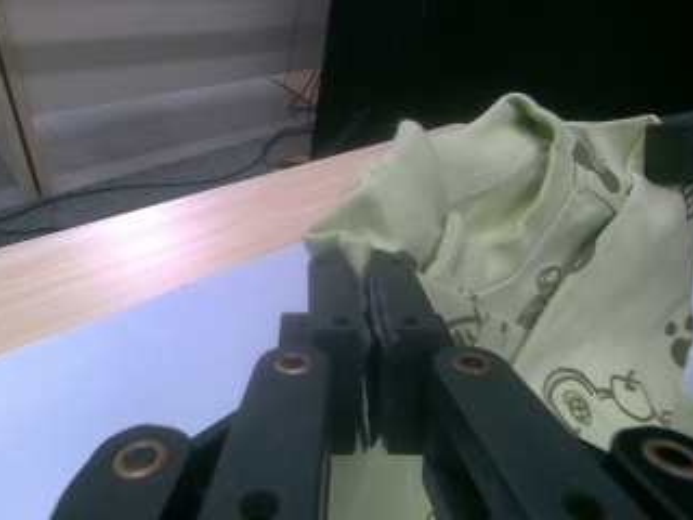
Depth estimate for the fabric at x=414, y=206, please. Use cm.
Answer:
~15.0 centimeters.
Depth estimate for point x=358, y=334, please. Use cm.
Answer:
~8.2 centimeters.
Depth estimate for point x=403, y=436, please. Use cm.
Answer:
~8.3 centimeters.
